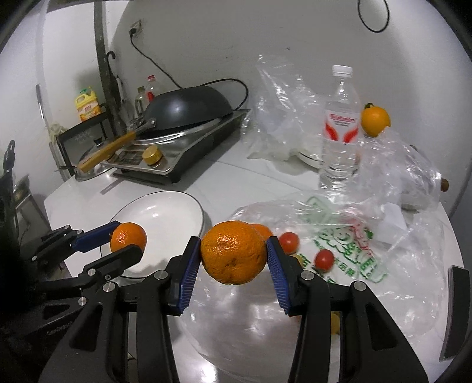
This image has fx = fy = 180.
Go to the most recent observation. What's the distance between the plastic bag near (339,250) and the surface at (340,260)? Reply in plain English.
About 1.7 centimeters.
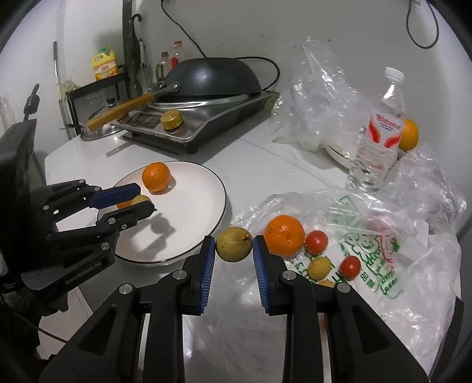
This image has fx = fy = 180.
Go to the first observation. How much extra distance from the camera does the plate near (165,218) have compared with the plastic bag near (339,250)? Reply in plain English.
Roughly 8.4 centimeters farther from the camera.
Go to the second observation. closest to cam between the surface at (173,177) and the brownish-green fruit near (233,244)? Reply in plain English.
I'd say the brownish-green fruit near (233,244).
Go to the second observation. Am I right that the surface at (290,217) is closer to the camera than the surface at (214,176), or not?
Yep
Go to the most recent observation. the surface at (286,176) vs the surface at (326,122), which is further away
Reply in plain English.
The farther one is the surface at (286,176).
